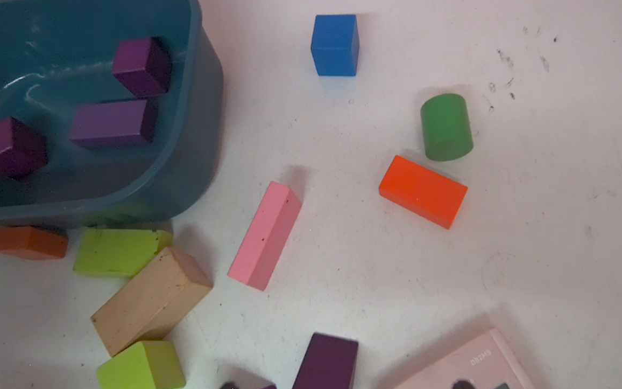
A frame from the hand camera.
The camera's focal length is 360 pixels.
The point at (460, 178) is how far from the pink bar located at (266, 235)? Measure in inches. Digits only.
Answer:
5.2
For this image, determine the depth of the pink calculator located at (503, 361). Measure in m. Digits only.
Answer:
0.180
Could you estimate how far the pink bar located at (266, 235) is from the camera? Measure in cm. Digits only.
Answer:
22.4
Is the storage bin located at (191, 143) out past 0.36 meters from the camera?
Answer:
Nope
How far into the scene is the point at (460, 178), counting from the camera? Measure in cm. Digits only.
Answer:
23.5
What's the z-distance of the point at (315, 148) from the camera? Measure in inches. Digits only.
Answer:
10.6
